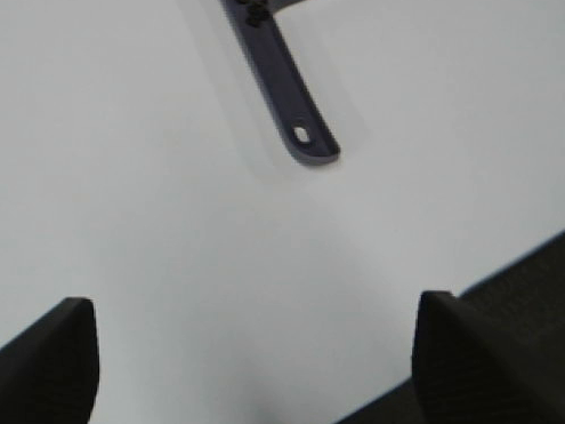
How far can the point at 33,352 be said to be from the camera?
0.298 ft

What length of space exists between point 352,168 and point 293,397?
146 millimetres

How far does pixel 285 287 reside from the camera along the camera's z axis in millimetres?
345

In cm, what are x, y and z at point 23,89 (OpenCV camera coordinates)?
(-19.2, -9.0, 40.6)

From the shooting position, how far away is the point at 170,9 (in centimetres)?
42.5

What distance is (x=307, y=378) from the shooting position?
32.4 cm

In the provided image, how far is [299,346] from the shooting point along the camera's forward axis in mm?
331

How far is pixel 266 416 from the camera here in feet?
1.04

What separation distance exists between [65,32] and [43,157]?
0.347ft

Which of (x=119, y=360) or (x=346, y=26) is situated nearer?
(x=119, y=360)

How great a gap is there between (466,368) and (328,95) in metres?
0.31

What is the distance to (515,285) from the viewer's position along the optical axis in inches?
44.97

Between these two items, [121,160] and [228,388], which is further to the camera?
[121,160]

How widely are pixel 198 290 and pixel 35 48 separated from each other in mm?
231

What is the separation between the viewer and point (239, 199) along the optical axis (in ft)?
1.20

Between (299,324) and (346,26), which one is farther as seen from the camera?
(346,26)

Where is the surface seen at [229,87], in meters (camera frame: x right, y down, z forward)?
(-0.038, -0.089, 0.398)

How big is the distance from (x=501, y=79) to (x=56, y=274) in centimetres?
32.1

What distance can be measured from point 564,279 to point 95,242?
3.402 ft

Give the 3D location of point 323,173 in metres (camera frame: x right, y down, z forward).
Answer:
(0.027, -0.026, 0.371)

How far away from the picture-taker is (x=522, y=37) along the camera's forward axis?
40.0 centimetres
